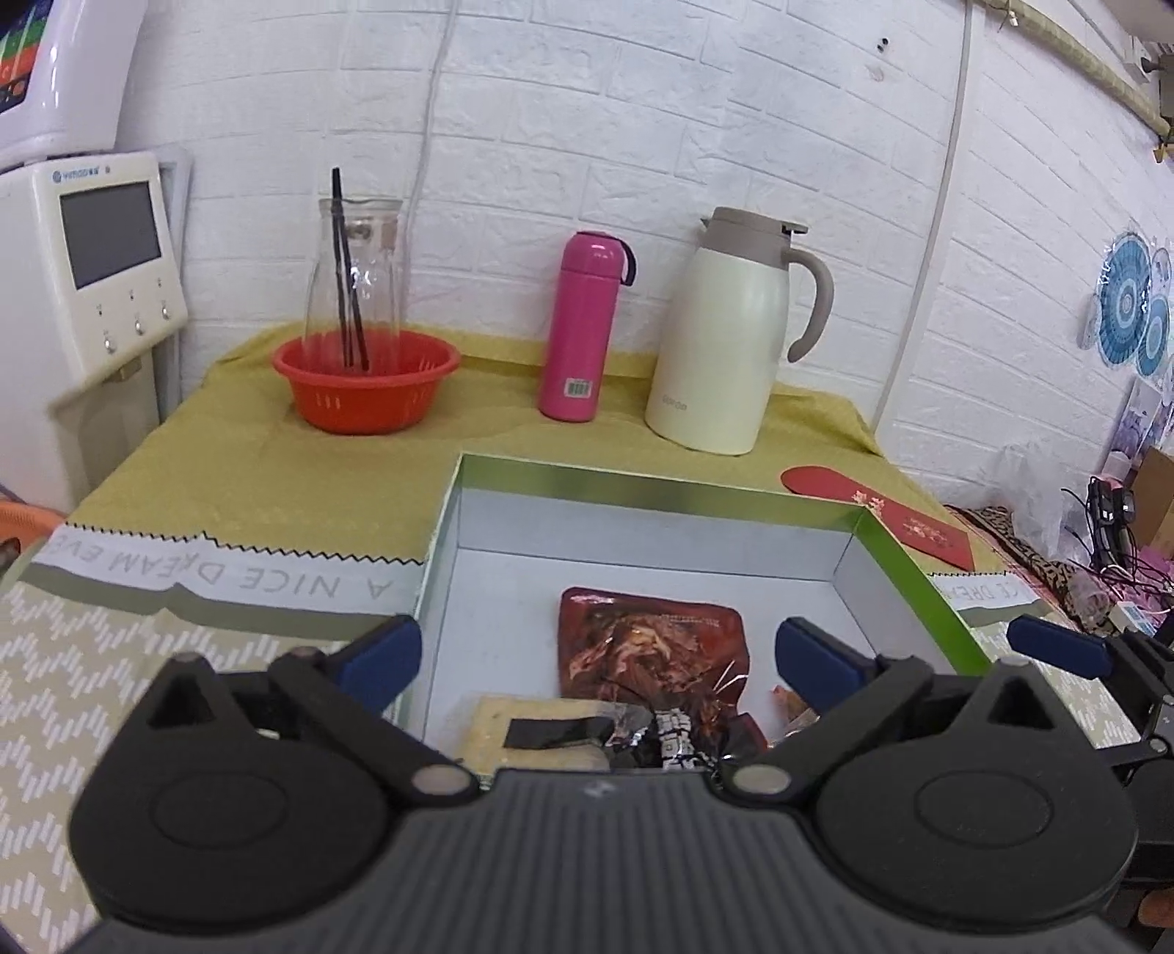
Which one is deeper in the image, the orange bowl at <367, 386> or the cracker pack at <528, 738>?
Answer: The orange bowl.
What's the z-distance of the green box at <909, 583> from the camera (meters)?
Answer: 0.300 m.
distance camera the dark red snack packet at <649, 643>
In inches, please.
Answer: 11.0 in.
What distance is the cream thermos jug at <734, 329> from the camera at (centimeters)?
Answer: 52.6 cm.
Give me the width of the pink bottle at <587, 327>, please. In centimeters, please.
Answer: 6.4 cm.
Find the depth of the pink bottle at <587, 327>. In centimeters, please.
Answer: 53.9 cm.
